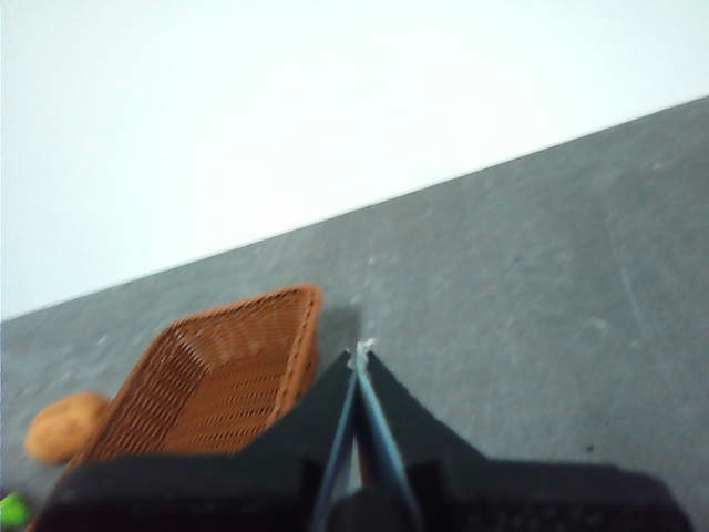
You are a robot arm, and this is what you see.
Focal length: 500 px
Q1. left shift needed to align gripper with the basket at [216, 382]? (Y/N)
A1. Y

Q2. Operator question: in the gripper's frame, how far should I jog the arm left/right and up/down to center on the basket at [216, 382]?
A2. 152 millimetres to the left, 232 millimetres down

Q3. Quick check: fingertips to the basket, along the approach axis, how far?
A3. 328 millimetres

